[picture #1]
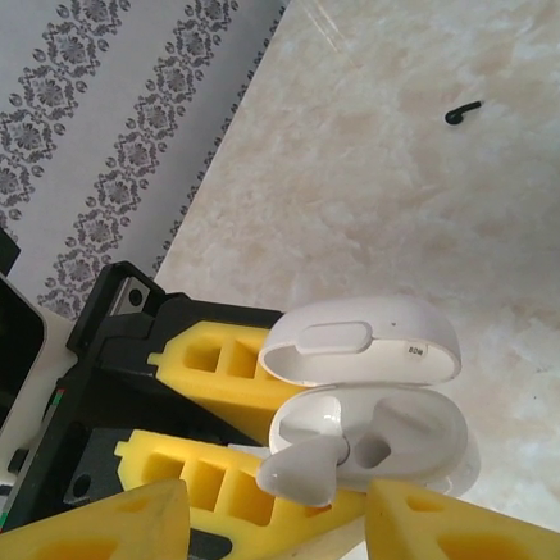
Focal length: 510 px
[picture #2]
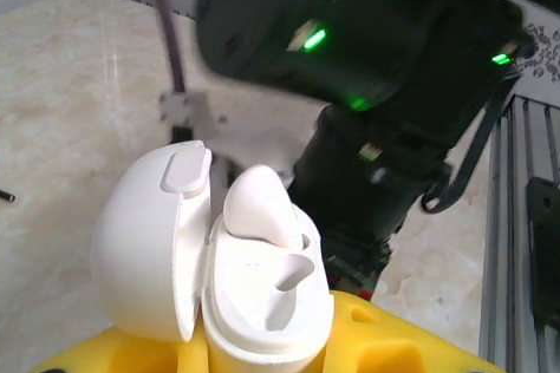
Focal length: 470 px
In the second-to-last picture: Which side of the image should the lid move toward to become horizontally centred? left
